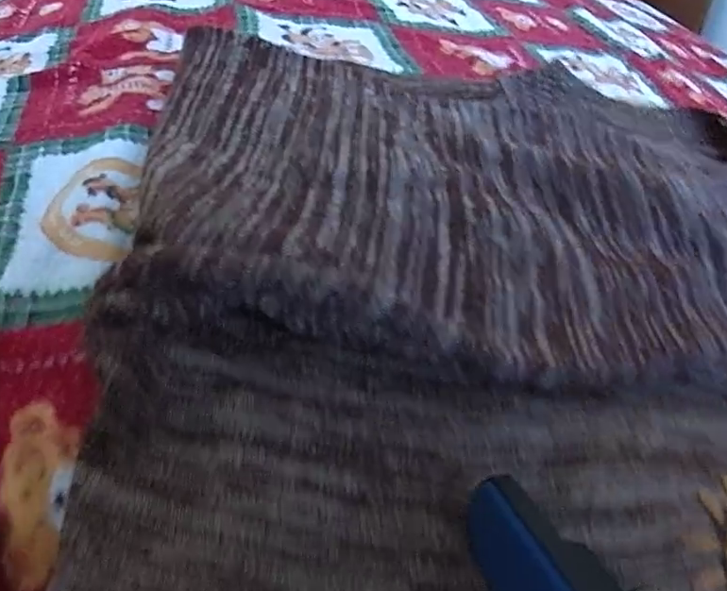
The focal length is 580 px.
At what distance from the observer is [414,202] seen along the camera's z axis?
0.563ft

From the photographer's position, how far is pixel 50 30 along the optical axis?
0.918ft

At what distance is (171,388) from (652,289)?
140 millimetres

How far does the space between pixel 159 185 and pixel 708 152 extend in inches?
11.13

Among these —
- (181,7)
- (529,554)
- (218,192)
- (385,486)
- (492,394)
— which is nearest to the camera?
(529,554)

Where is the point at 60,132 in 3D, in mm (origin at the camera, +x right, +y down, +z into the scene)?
(-113, -65, 194)

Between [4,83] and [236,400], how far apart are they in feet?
0.730

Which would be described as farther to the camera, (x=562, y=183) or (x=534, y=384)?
(x=562, y=183)

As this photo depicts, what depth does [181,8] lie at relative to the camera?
0.307 m

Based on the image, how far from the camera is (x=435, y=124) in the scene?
0.733 feet

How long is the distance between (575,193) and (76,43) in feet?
0.843

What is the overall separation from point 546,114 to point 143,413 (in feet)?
0.711

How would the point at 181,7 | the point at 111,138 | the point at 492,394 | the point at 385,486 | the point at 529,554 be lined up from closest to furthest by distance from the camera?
the point at 529,554 → the point at 385,486 → the point at 492,394 → the point at 111,138 → the point at 181,7

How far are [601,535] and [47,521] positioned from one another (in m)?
0.117

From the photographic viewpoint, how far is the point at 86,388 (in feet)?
0.385

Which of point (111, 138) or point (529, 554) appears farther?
point (111, 138)

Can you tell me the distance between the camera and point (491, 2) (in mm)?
427

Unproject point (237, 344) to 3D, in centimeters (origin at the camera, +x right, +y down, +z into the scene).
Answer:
(-2.8, 1.1, 12.7)

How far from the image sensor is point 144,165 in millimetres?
166

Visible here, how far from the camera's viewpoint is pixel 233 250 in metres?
0.120

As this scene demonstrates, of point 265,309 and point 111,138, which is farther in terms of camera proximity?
point 111,138

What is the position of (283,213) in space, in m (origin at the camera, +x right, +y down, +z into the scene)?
(-0.021, -0.022, 0.156)

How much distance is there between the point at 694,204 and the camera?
0.593ft
